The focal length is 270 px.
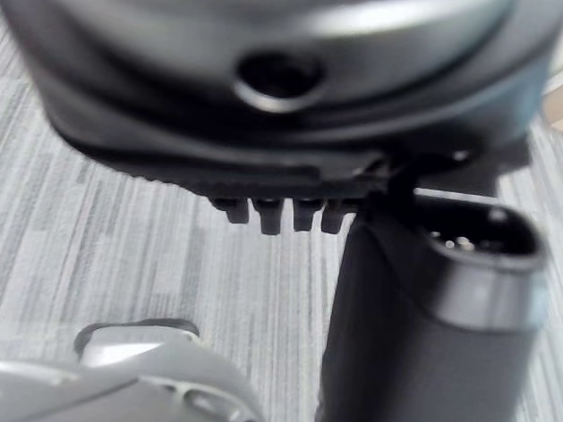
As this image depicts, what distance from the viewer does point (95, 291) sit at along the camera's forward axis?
499 millimetres

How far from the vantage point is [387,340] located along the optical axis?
0.179 feet

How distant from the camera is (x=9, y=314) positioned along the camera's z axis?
0.453 metres

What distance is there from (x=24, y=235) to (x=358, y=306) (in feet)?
2.139

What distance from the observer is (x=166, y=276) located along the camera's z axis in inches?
20.82

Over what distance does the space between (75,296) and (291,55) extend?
24.02 inches

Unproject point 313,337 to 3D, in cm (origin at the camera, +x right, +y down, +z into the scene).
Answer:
(7.1, 28.0, 56.9)

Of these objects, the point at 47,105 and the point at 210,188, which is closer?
the point at 47,105

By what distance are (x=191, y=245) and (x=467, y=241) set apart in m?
0.556

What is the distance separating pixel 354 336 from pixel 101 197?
61.6cm

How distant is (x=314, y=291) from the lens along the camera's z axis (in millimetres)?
601

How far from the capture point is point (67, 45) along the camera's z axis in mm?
42

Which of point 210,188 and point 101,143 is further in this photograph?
point 210,188

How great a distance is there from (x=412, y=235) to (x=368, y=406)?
40 mm

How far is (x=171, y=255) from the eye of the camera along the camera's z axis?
21.35 inches

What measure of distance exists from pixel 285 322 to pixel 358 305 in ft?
1.785

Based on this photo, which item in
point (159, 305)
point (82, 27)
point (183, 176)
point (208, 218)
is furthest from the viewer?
point (208, 218)

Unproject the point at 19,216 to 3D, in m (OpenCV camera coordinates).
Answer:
(-0.481, 0.011, 0.502)

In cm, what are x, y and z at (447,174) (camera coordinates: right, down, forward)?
(3.5, -0.8, 5.6)

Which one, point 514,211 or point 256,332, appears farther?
point 256,332

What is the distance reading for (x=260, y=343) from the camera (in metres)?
0.532

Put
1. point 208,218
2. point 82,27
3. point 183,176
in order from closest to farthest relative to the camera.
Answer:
point 82,27 → point 183,176 → point 208,218

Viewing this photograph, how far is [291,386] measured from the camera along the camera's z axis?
20.68 inches
